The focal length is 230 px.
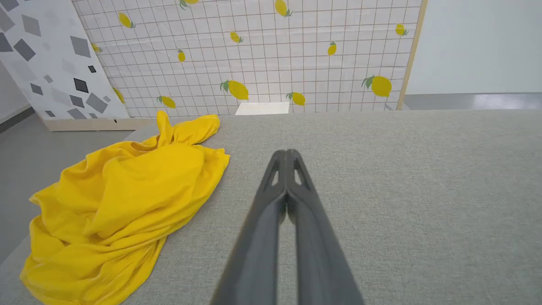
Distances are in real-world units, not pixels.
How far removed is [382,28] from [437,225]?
2.470 ft

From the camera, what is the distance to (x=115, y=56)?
906 millimetres

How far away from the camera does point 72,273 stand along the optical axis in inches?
8.20

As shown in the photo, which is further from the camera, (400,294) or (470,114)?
(470,114)

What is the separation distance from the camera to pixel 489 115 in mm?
378

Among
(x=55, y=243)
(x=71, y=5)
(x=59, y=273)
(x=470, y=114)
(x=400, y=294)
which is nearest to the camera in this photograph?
(x=400, y=294)

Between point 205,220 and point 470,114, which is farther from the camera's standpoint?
point 470,114

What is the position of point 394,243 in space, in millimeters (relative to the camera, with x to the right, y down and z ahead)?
(120, 89, 217)

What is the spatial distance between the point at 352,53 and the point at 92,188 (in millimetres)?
848

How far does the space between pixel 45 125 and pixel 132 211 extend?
148.4 cm

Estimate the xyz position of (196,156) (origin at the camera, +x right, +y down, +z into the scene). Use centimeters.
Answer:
(-9.4, 0.5, 28.5)

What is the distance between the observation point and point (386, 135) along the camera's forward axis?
1.152 ft

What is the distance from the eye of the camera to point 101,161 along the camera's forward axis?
0.276 m

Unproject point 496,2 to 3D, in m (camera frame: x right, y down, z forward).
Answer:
(0.887, -0.591, 0.773)

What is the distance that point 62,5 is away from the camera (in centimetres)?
78.7

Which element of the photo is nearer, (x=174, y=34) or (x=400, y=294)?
(x=400, y=294)

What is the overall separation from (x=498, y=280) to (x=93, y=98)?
4.607ft

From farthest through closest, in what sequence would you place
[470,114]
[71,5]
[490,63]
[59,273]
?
[490,63] → [71,5] → [470,114] → [59,273]

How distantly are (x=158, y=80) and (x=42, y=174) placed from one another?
2.171ft

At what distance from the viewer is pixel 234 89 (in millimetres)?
948

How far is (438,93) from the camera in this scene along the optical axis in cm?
103.3

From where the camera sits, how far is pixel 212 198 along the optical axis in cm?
28.3

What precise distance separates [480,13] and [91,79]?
1.672m
